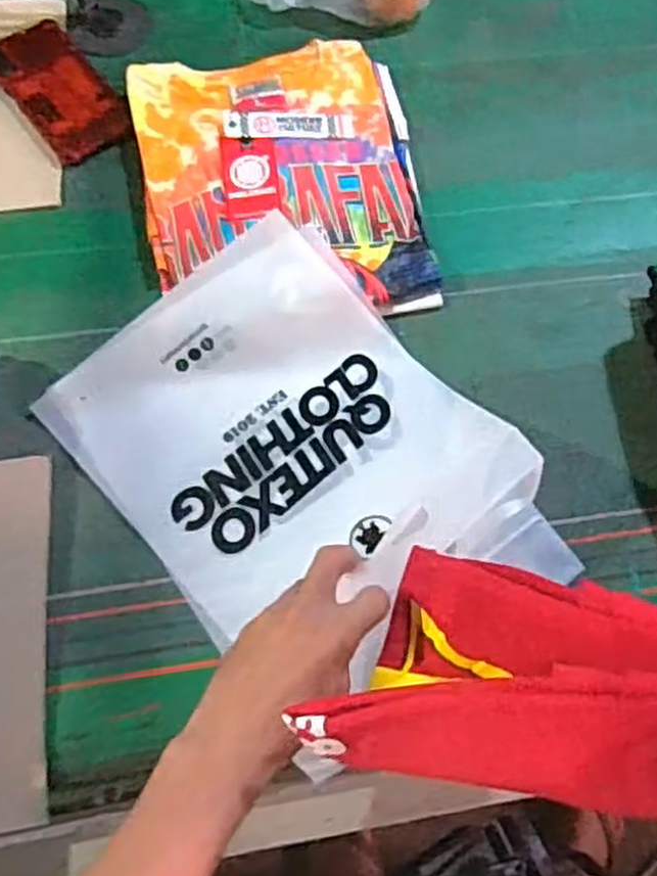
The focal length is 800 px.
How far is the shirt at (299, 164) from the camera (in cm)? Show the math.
Endpoints: (141, 182), (418, 182)
Real span ≈ 24.8 cm
Span in the image = 418 - 141 = 277 px
Depth = focal length * real span / span in the image = 800 * 24.8 / 277 = 71.6 cm
